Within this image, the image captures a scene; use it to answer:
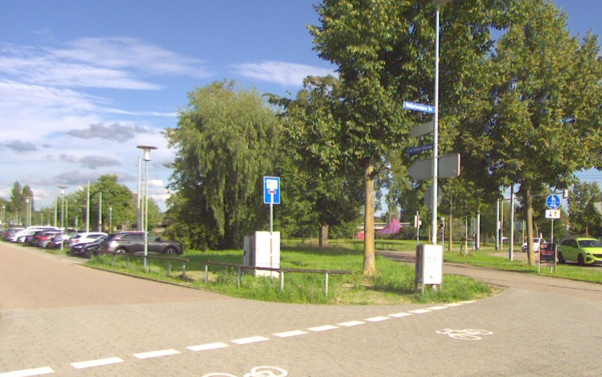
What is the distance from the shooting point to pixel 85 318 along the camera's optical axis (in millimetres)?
9554

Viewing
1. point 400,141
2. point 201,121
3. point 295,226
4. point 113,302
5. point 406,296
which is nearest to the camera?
point 113,302

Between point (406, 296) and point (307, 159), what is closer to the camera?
point (406, 296)

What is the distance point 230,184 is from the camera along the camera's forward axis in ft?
116

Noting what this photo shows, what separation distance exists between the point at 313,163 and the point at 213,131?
20.1m

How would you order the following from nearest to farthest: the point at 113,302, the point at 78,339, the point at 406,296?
1. the point at 78,339
2. the point at 113,302
3. the point at 406,296

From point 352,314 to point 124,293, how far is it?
6.94 metres

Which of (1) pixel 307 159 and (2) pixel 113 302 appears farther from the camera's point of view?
(1) pixel 307 159

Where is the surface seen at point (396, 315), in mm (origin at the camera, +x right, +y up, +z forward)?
(1751, -2223, 9806)

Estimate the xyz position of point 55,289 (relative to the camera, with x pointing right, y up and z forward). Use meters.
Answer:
(-6.61, -2.63, 15.23)

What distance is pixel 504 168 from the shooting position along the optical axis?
852 inches

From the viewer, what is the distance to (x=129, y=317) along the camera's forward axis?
9.66 m

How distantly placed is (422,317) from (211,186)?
28471 millimetres

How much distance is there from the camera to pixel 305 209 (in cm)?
3253

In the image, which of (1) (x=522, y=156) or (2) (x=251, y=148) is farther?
(2) (x=251, y=148)

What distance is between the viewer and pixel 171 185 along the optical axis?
49029 mm

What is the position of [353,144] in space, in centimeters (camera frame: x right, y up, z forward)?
(146, 116, 1522)

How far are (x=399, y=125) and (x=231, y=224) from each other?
2566 cm

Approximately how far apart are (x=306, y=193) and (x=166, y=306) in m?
21.9

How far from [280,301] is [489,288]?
5448 mm

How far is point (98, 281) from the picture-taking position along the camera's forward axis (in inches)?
723

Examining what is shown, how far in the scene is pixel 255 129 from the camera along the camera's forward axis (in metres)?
35.4

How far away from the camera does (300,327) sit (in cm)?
839
